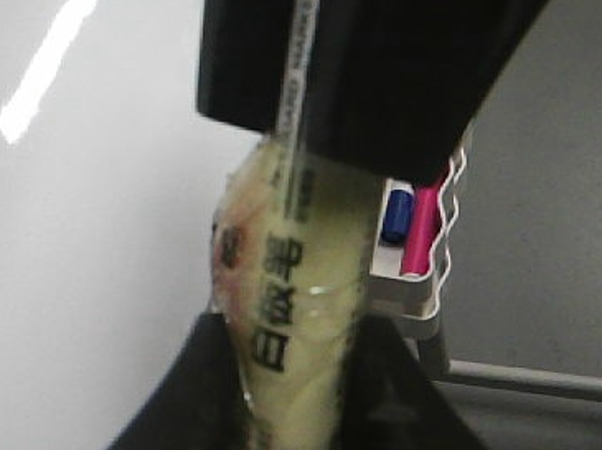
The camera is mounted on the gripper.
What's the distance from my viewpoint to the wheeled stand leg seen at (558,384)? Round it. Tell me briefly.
Maybe 41 inches.

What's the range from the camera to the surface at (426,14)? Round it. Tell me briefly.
I'd estimate 3 inches.

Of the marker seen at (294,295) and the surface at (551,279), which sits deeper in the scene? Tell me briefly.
I think the surface at (551,279).

